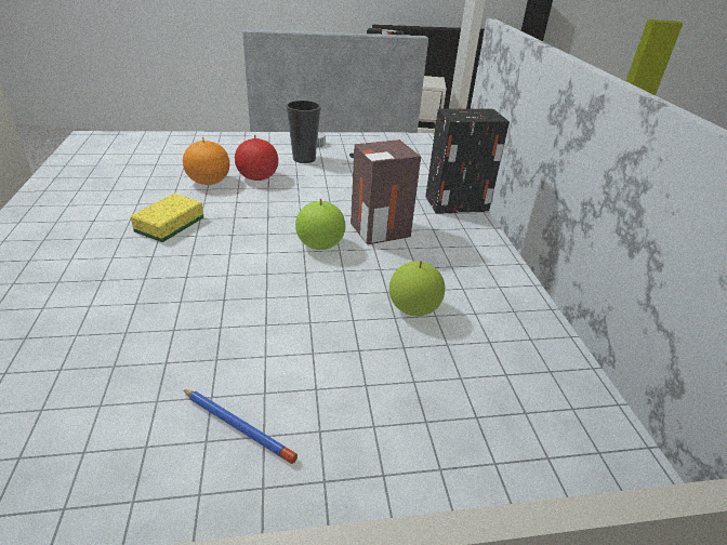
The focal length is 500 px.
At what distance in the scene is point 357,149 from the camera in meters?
0.741

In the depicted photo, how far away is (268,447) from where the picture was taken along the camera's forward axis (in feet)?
1.529

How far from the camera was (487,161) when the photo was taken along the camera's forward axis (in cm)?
83.3

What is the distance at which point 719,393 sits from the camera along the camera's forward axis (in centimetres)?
53.1

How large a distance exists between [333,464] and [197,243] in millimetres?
428

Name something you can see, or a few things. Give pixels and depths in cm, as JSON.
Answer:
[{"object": "box", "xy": [384, 190], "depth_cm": 73.3}, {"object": "cup", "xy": [303, 129], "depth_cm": 97.0}, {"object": "sponge", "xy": [167, 217], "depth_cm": 75.4}]

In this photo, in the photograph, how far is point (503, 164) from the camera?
1.034m

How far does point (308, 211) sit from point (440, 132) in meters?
0.272

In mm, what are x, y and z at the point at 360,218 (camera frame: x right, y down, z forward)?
(-4, -85, 781)

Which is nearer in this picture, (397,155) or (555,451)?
(555,451)

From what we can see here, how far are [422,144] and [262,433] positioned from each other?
2.754ft

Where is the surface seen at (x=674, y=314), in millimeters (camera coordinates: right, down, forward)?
(370, 49, 590)

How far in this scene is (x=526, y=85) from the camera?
3.034 ft

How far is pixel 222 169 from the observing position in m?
0.886

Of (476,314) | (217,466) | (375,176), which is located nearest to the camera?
(217,466)

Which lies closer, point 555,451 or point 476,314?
point 555,451

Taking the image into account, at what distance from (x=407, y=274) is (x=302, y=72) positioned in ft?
5.011

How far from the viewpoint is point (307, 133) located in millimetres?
978
